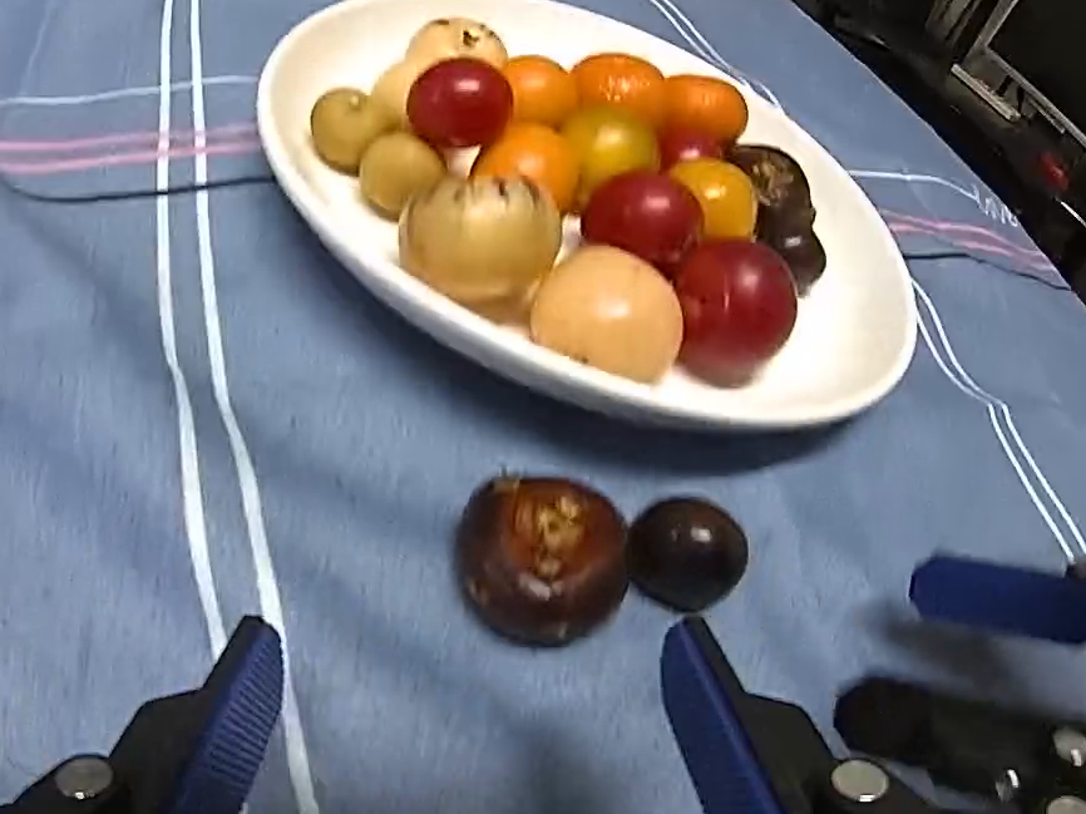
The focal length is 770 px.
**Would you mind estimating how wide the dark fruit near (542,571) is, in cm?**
Roughly 4cm.

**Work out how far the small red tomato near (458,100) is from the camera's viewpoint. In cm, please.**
It's roughly 22cm from the lens.

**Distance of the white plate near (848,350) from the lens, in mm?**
The depth is 252mm.

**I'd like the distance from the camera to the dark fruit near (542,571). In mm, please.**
162mm from the camera.

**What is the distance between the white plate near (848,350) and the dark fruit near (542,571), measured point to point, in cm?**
About 16cm apart.

